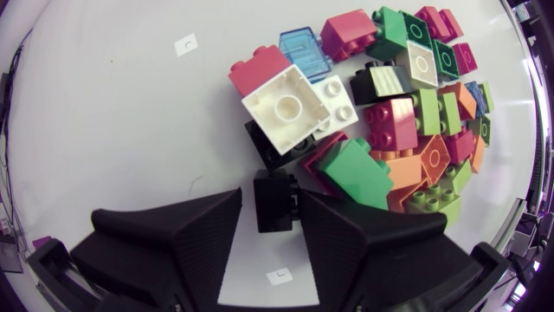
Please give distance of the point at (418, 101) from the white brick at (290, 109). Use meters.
0.091 meters
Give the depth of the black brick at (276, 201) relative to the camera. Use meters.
0.095 meters
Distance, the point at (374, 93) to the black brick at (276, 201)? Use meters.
0.083 meters
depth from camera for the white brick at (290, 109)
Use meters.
0.091 meters
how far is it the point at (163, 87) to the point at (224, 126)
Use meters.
0.060 meters
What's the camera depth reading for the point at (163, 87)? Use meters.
0.131 meters
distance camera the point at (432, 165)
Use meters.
0.108 meters
